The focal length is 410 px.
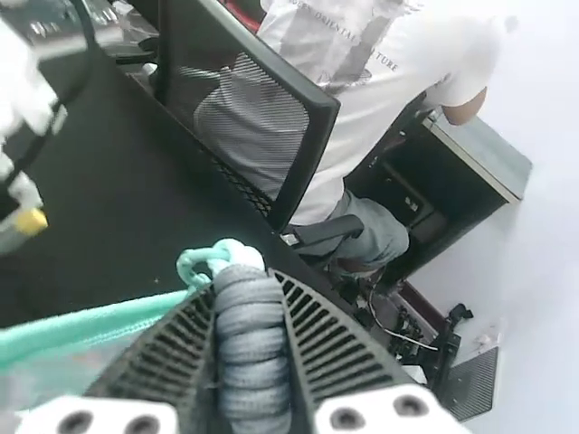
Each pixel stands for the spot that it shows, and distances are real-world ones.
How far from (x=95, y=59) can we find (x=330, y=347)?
0.647 meters

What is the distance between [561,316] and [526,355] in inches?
5.47

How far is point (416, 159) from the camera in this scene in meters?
1.289

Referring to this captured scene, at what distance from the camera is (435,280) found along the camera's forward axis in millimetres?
1554

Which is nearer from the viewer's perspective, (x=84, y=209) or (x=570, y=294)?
(x=84, y=209)

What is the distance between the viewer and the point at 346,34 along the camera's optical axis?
0.590 metres

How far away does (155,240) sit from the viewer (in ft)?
1.488

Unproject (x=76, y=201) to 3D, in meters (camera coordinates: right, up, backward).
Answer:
(-0.218, 0.011, -0.433)

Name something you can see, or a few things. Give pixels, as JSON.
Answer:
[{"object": "grey braided cord", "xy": [246, 335]}, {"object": "mesh office chair", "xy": [254, 118]}]

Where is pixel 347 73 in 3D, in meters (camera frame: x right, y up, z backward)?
(0.095, 0.204, -0.610)

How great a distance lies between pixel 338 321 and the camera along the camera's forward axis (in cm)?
10.2

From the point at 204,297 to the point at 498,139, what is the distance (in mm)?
1468

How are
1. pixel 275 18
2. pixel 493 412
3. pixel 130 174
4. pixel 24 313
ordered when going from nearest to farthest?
pixel 24 313
pixel 130 174
pixel 275 18
pixel 493 412

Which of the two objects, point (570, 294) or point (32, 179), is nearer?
point (32, 179)

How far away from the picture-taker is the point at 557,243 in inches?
48.85

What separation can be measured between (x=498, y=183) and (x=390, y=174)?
12.76 inches

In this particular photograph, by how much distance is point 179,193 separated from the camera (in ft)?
1.709

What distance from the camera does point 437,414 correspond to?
0.246ft
